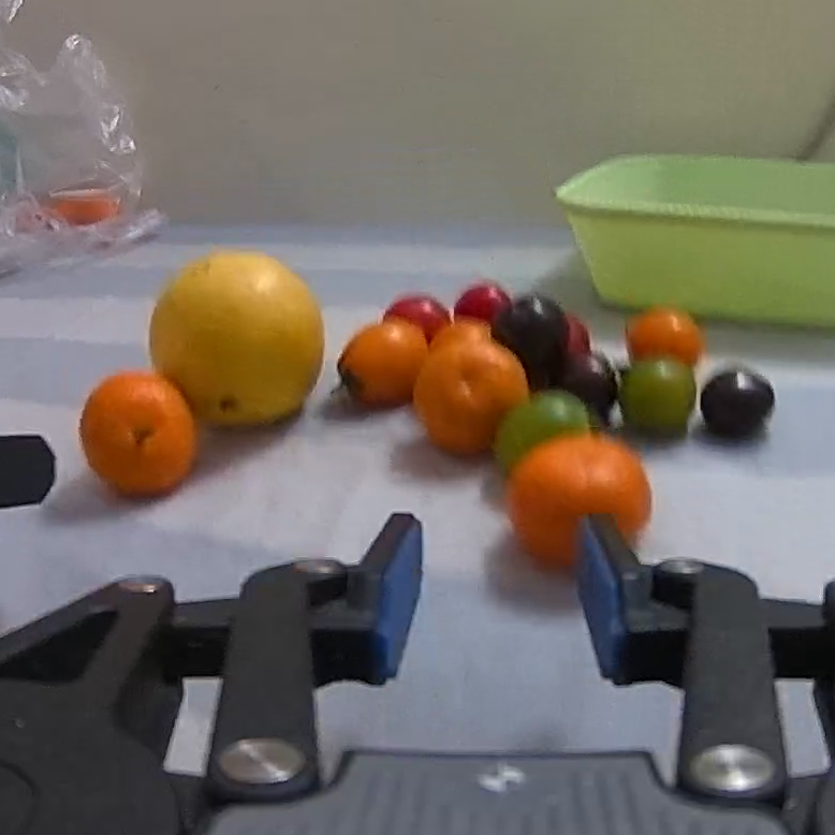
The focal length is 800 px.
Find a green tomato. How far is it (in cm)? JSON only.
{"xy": [553, 412], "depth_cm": 24.7}
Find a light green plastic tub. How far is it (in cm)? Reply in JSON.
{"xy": [714, 237], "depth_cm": 34.2}
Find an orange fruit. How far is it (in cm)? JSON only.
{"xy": [135, 422], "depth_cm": 24.7}
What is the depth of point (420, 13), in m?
0.530
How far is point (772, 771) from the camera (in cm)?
5.6
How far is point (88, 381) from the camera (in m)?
0.345
